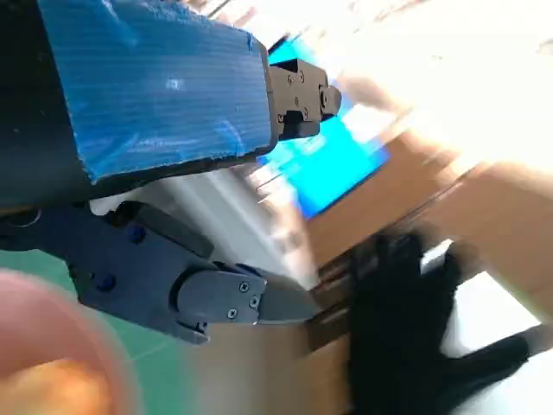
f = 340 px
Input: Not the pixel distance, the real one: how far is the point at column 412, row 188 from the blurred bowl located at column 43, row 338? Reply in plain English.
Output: The vector from the point at column 412, row 188 to the blurred bowl located at column 43, row 338 has a length of 349 centimeters.
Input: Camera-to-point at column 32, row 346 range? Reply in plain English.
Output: The distance between the lens and the point at column 32, row 346 is 27 centimeters.
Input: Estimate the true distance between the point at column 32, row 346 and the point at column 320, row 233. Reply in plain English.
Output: The estimated distance from the point at column 320, row 233 to the point at column 32, row 346 is 324 centimeters.
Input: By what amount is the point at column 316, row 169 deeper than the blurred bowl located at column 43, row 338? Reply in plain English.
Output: How much farther the point at column 316, row 169 is than the blurred bowl located at column 43, row 338 from the camera: 105 centimeters.
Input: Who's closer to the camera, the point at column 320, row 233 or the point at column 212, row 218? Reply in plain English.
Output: Between the point at column 320, row 233 and the point at column 212, row 218, the one that comes first in depth is the point at column 212, row 218.
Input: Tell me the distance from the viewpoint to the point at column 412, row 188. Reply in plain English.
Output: The point at column 412, row 188 sits 338 centimeters from the camera.
